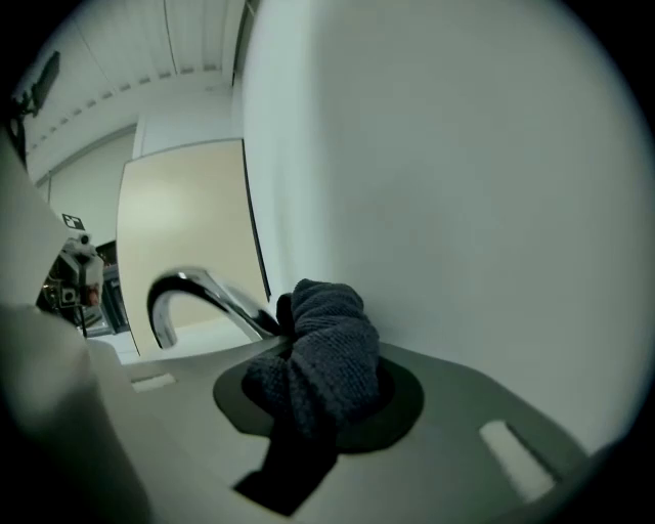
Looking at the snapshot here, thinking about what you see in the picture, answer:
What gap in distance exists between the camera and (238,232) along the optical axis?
827 millimetres

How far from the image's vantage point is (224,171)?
31.49 inches

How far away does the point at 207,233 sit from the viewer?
750 mm

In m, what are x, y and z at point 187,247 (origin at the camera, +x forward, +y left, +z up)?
(0.698, 0.759, 0.063)

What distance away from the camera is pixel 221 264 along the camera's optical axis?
2.534 feet

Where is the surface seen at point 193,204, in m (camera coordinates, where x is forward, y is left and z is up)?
(0.721, 0.761, 0.319)

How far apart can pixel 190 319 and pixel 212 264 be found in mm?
340

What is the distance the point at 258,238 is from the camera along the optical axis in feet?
2.783

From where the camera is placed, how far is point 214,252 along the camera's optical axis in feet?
2.497

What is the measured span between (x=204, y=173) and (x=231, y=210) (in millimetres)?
322

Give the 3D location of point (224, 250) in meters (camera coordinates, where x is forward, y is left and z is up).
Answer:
(0.785, 0.559, 0.047)

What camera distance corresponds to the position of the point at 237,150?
0.837 metres

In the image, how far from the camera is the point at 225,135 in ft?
3.523

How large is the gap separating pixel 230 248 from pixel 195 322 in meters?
0.472

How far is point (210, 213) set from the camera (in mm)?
761
